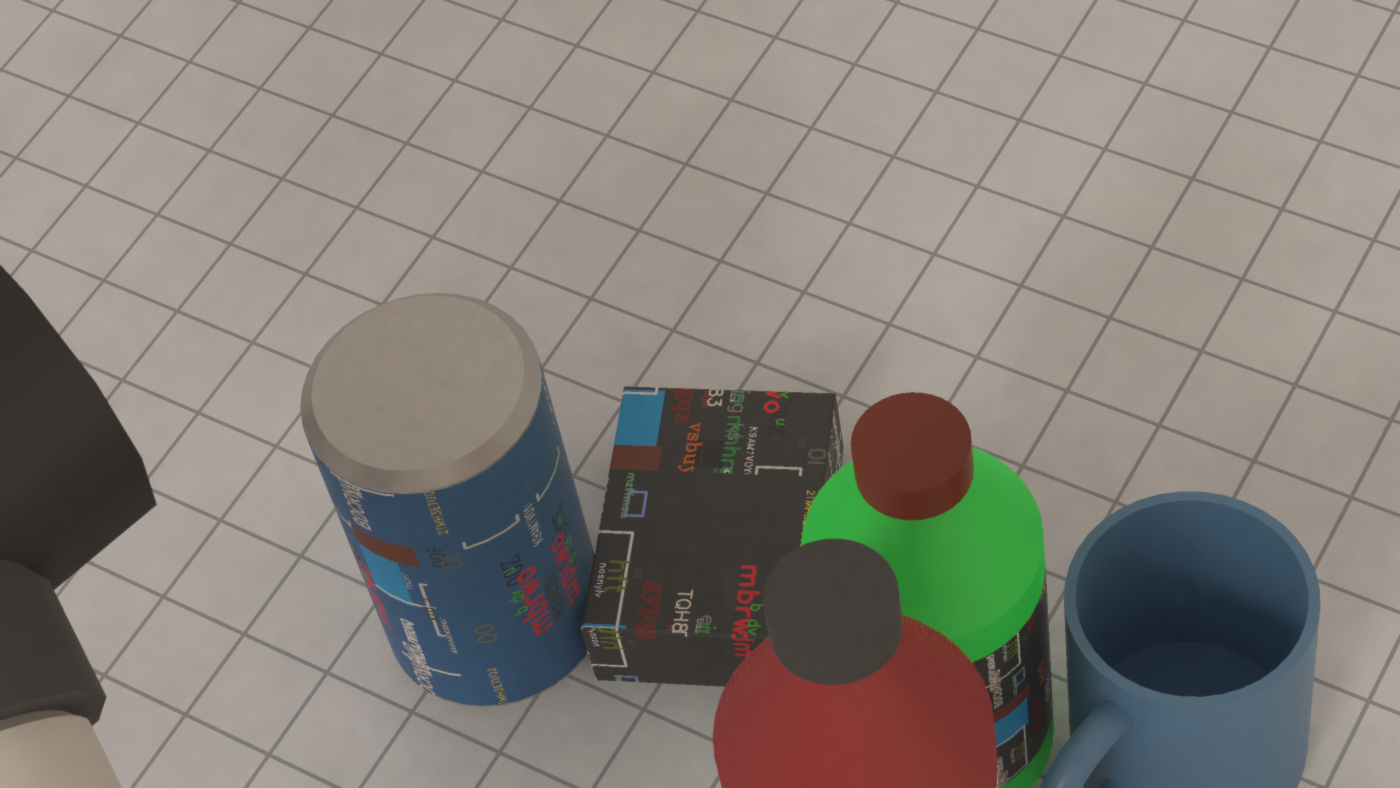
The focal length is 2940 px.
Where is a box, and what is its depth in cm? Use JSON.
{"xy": [700, 526], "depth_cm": 86.0}
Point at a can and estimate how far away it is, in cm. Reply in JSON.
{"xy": [454, 494], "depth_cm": 77.6}
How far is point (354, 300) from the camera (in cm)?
96.5
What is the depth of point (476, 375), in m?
0.787
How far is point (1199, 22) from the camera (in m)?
0.991
